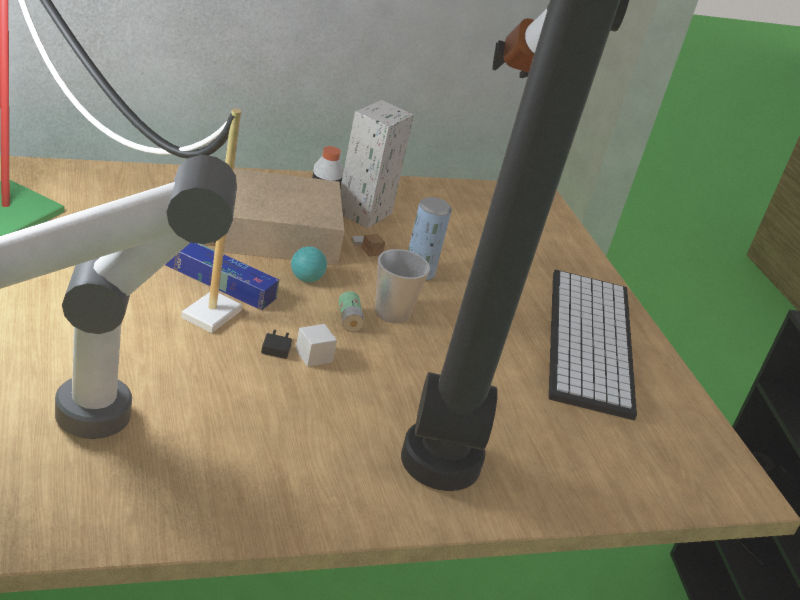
Out of the plug at [276, 345] and the box at [374, 162], closest to the camera is the plug.
The distance separating the cup at [399, 289] and the block at [373, 244] is roughly 0.20 meters.
The distance between the lens and the cup at [399, 289] is 1.59 meters.
Between the block at [373, 244] and the spot at pixel [299, 335], the object deeper in the scene is the block at [373, 244].
The distance from the camera to the spot at pixel [651, 109] comes out to 2.78 meters.
